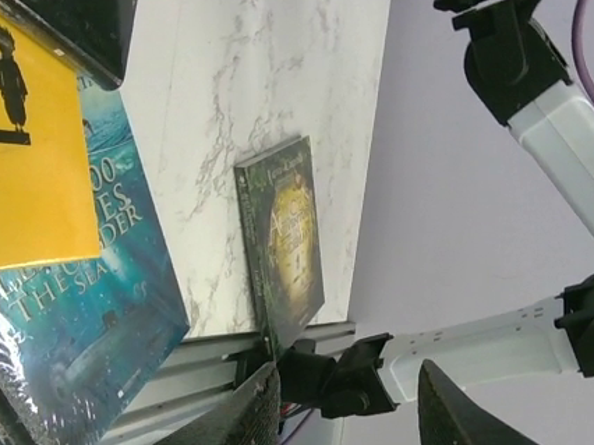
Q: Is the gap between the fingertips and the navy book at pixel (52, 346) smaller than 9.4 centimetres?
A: No
